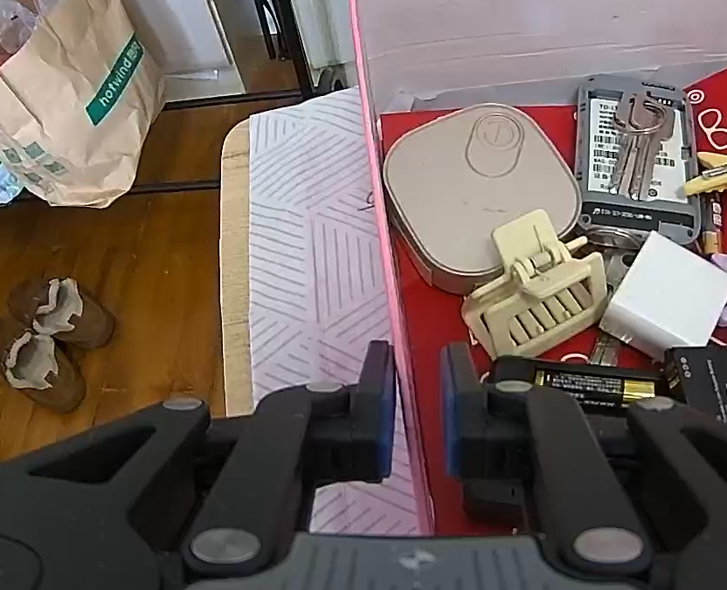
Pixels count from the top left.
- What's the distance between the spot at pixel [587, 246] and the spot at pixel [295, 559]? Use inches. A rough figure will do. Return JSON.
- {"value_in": 9}
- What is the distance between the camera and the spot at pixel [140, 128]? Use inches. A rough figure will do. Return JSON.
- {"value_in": 41}
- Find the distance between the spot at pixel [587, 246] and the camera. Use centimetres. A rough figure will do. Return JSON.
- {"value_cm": 26}
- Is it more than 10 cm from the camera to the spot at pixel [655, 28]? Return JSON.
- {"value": true}
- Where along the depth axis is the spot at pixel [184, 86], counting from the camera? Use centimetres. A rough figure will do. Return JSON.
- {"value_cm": 129}
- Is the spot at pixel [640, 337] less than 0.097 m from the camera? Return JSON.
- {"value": false}
